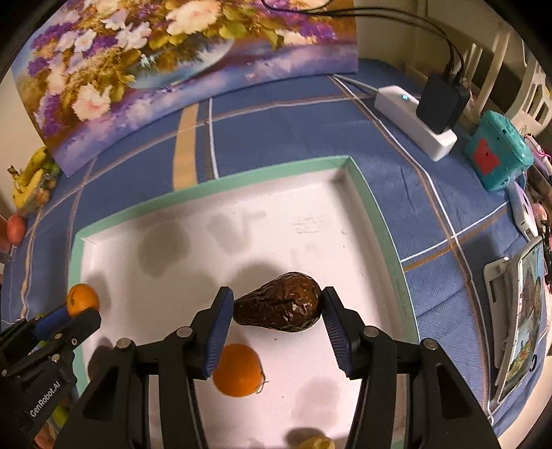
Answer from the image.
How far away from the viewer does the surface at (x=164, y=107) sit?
245 mm from the camera.
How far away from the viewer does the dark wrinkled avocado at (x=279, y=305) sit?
99 mm from the camera.
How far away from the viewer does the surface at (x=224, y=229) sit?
168 mm from the camera.
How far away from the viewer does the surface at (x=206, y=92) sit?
247 mm from the camera.
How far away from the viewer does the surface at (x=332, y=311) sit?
91 mm from the camera.
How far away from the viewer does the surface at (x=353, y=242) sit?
153 mm from the camera.
